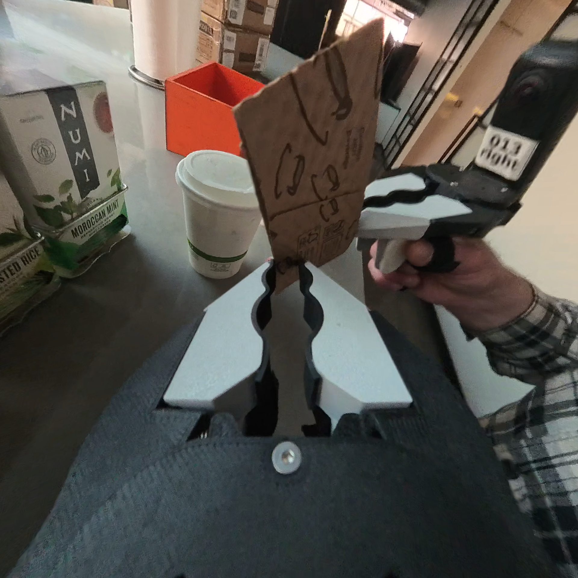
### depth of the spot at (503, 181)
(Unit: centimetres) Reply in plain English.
The spot at (503, 181) lies at roughly 20.1 centimetres from the camera.

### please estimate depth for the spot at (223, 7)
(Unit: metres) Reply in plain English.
The distance between the lens and the spot at (223, 7) is 0.755 metres.

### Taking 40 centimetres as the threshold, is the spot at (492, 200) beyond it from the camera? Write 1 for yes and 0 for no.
0

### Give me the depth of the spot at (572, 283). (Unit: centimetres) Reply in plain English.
The spot at (572, 283) lies at roughly 131.1 centimetres from the camera.

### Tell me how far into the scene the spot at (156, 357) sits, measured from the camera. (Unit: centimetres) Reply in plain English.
The camera is separated from the spot at (156, 357) by 7.5 centimetres.

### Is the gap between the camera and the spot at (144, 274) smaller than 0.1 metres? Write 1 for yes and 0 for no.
0

